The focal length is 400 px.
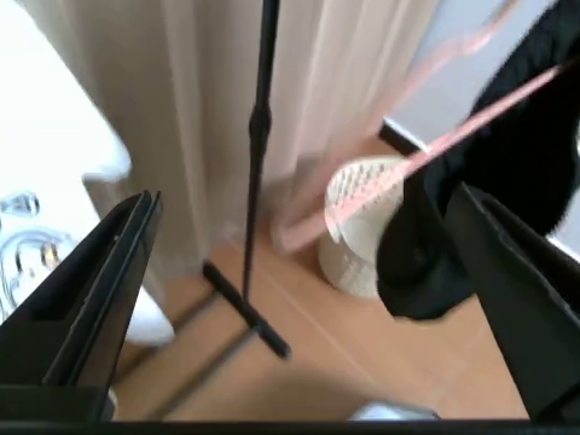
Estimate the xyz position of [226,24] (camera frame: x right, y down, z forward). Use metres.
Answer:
(-0.113, -0.341, 0.695)

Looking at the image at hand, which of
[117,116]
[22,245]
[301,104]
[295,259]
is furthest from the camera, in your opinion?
[295,259]

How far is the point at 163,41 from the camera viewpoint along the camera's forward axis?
60.3cm

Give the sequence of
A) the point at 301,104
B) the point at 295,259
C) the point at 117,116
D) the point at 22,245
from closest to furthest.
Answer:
1. the point at 22,245
2. the point at 117,116
3. the point at 301,104
4. the point at 295,259

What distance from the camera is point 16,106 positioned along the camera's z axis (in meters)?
0.379

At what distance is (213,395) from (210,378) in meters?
0.047

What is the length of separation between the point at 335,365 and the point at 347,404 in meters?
0.112

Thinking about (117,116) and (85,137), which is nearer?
(85,137)

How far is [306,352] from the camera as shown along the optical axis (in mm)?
1223

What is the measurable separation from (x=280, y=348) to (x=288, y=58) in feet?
2.668

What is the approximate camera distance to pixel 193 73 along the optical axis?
717 millimetres

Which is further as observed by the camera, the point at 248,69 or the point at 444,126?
the point at 444,126

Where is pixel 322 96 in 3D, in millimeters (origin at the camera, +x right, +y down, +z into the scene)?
(91, -352, 1150)

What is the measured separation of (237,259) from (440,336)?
2.367 ft

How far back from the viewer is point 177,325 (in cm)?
120.1

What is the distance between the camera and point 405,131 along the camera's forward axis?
5.454 feet

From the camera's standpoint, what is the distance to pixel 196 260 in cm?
124.6

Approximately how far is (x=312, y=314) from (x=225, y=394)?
362mm

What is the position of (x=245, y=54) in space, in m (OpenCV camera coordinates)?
(-0.089, -0.327, 0.792)

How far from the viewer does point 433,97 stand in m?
1.485

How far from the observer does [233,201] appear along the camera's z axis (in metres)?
1.239

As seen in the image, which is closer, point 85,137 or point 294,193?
point 85,137

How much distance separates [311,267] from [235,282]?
0.269 meters
